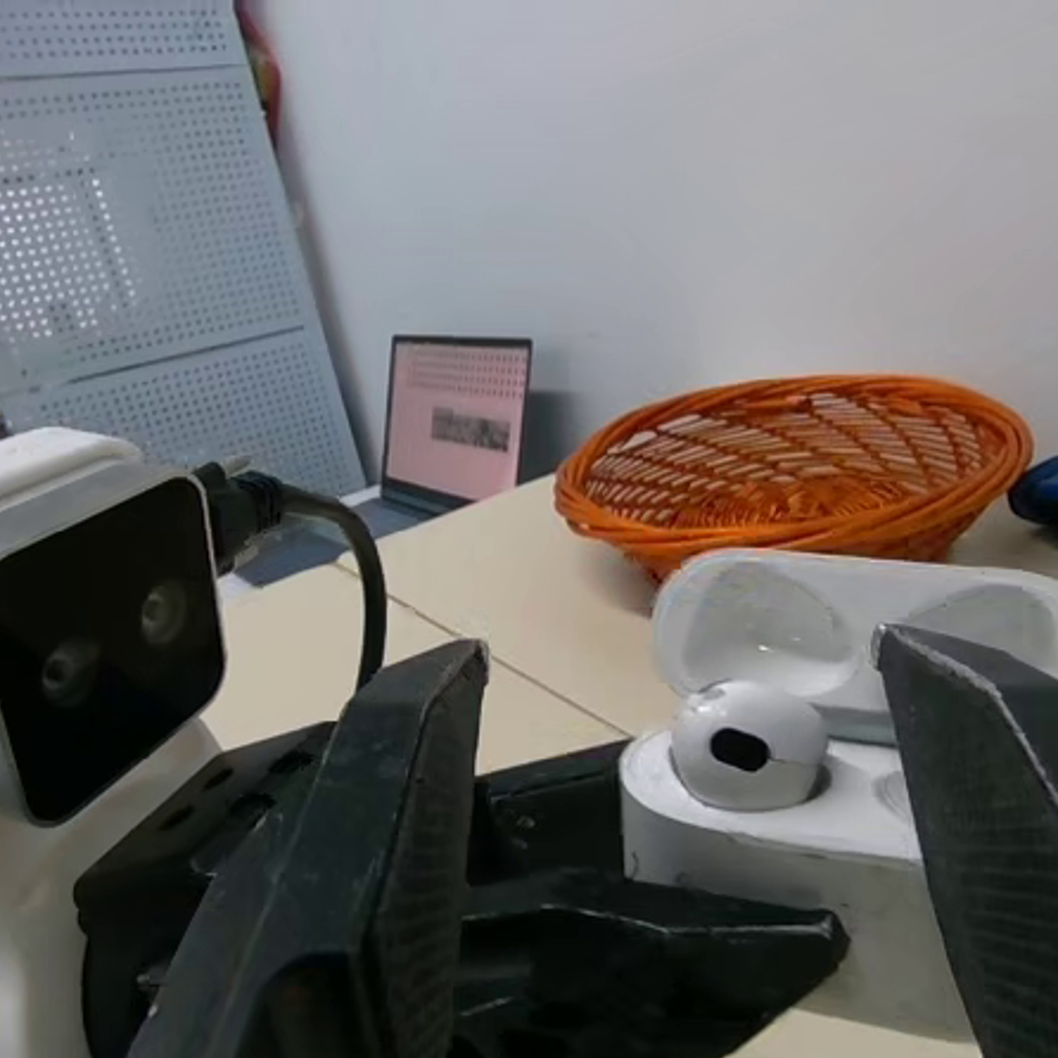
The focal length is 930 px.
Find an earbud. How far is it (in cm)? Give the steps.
Pixel: (750, 741)
Opposite edges: (672, 746), (826, 746)
Size in pixels = 826 - 672 = 154 px
True size ≈ 1.8 cm
Depth = focal length × true size / size in pixels = 930 × 1.8 / 154 = 10.9 cm
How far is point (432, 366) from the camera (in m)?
1.068
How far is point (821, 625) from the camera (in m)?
0.122
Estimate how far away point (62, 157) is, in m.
1.111
